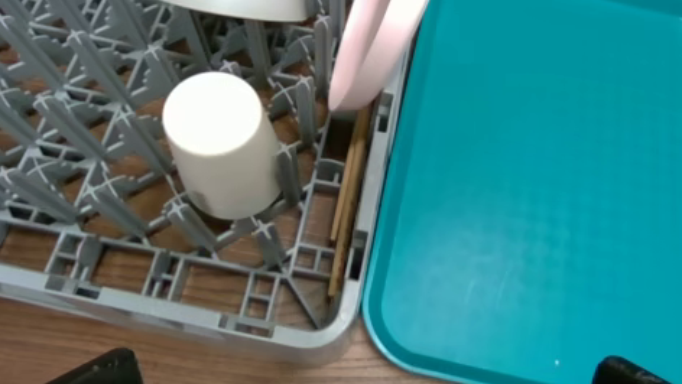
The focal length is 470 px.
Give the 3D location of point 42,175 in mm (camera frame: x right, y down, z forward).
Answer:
(-214, -12, 349)

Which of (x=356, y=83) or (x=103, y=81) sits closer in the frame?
(x=356, y=83)

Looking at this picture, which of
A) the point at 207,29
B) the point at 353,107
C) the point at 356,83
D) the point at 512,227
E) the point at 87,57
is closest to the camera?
the point at 356,83

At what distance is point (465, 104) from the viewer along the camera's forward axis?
419mm

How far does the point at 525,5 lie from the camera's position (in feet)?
1.522

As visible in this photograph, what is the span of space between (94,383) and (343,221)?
0.264m

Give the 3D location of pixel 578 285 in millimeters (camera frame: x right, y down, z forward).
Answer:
(190, 75, 361)

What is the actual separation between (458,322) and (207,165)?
0.704ft

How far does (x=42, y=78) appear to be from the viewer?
0.385 metres

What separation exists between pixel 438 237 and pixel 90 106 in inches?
11.67

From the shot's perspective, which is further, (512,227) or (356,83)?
(512,227)

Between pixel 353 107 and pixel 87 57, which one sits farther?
pixel 87 57

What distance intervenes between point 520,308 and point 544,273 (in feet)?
0.116

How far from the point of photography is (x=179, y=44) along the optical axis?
0.427 metres

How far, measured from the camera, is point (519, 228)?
378 mm

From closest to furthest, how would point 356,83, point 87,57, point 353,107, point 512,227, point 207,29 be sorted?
point 356,83 < point 353,107 < point 87,57 < point 512,227 < point 207,29

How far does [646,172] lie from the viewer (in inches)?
15.77

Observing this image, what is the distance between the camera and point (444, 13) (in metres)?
0.457

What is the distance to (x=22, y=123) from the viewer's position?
1.195 feet

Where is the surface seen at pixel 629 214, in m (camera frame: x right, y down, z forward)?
(0.247, 0.019, 0.385)

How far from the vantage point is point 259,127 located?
27.7 cm

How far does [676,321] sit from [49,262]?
475 mm

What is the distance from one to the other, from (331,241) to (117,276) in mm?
160
